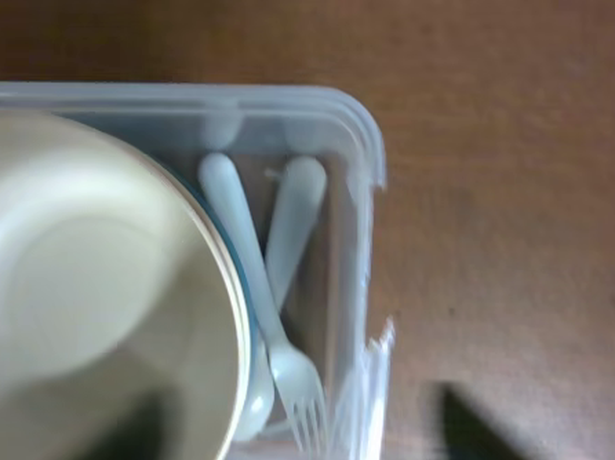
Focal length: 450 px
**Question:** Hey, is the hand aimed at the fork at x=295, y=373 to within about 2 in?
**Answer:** no

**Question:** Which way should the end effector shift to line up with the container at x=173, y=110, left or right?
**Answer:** The answer is left.

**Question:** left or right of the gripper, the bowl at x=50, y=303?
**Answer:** Left, that's it.

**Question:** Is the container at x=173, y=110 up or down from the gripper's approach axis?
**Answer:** You'd move up.

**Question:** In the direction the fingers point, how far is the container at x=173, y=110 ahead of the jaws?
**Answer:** 7.8 cm forward.

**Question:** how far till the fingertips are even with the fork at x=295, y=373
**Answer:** I'd say 11.6 cm.

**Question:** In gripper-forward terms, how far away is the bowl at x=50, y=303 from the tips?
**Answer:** About 11.6 cm along the axis.

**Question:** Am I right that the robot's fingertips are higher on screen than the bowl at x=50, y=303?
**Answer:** No.

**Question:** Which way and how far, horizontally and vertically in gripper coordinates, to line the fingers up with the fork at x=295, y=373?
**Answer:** You'd move 0.3 cm right and 8.9 cm down.

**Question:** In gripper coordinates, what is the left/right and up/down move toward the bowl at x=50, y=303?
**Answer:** Go 11.9 cm left and 4.6 cm down.

